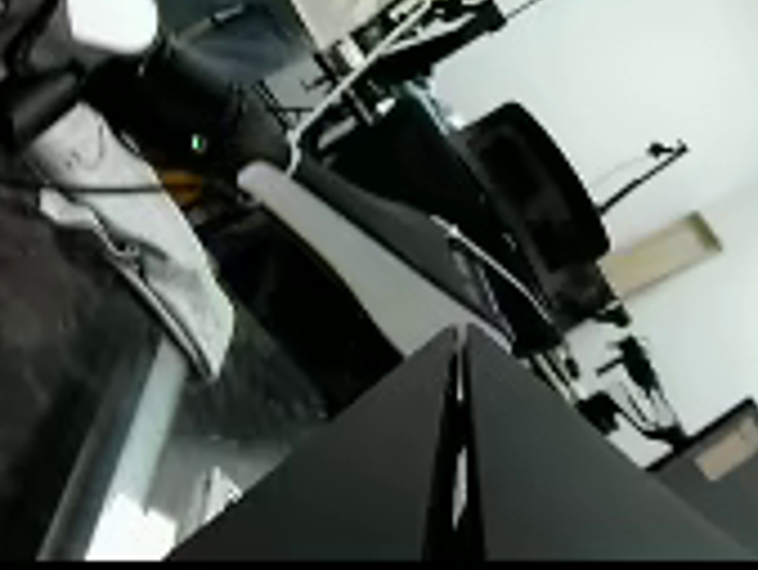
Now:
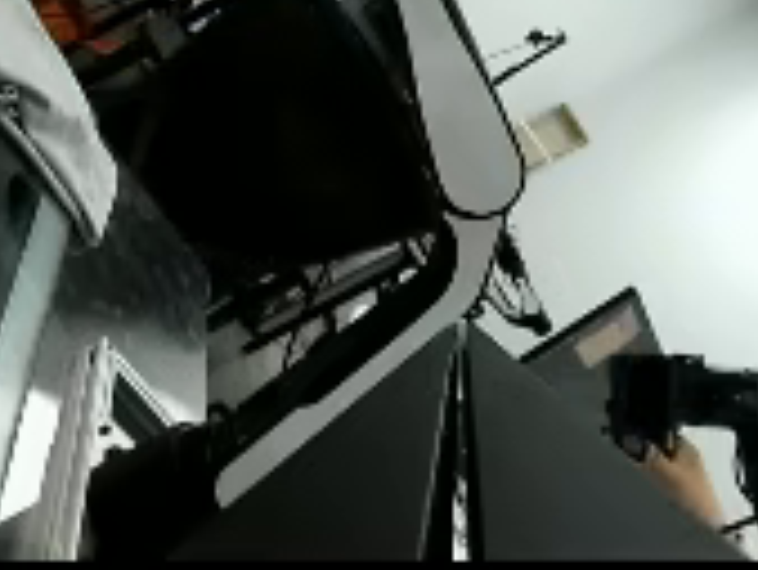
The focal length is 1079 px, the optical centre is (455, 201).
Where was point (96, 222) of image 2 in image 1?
[212, 360]
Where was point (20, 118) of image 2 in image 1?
[142, 272]
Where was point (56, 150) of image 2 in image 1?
[175, 298]
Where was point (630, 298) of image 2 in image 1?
[748, 409]
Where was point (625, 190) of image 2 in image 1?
out of view
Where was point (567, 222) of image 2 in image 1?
[705, 332]
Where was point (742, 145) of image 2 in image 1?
out of view
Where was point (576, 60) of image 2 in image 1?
[701, 169]
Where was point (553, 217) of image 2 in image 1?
[691, 328]
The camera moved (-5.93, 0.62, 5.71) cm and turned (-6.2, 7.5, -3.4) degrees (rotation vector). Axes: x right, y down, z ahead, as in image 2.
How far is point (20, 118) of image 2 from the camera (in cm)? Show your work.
In image 1: (142, 272)
Lens distortion: small
Corrected for the turn = (142, 272) rotated by (6.2, -7.5, 3.4) degrees = (-18, 132)
Shift in x = -18 − 20 = -38 px
Pixels from centre = -18 − 455 = -473 px
Depth = (focal length × move right − pixels from centre × move ahead) ÷ shift = (1079 × (-5.93) − (-473) × 5.71) ÷ (-38) = (-6398.47 − (-2700.83)) ÷ (-38) = -3697.64 ÷ (-38) = 97.3 cm
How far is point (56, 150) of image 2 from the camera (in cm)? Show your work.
In image 1: (175, 298)
Lens distortion: small
Corrected for the turn = (175, 298) rotated by (6.2, -7.5, 3.4) degrees = (17, 161)
Shift in x = 17 − 56 = -39 px
Pixels from centre = 17 − 455 = -438 px
Depth = (focal length × move right − pixels from centre × move ahead) ÷ shift = (1079 × (-5.93) − (-438) × 5.71) ÷ (-39) = (-6398.47 − (-2500.98)) ÷ (-39) = -3897.49 ÷ (-39) = 99.9 cm
